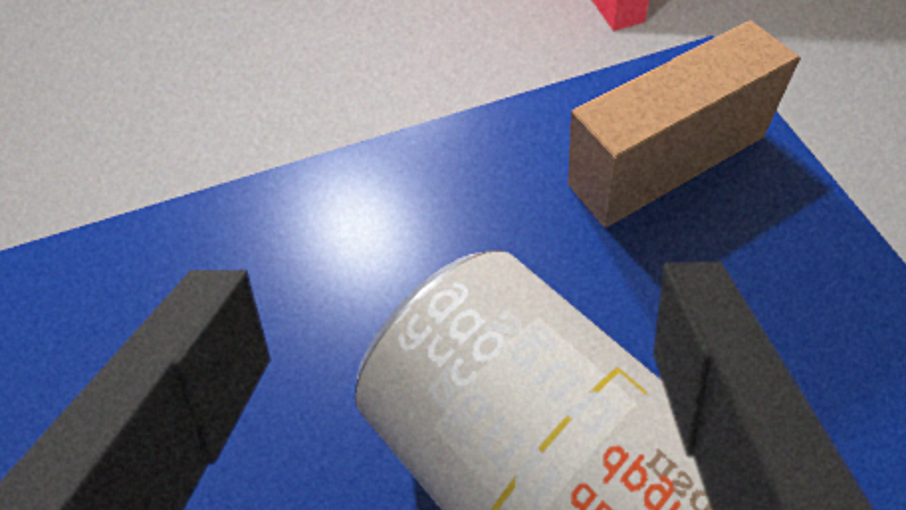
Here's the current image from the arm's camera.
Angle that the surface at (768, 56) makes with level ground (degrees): 0 deg
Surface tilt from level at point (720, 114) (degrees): 89 deg
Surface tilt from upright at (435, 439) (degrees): 45 deg
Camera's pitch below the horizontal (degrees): 59 deg
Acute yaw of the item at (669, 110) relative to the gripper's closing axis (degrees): 31 deg
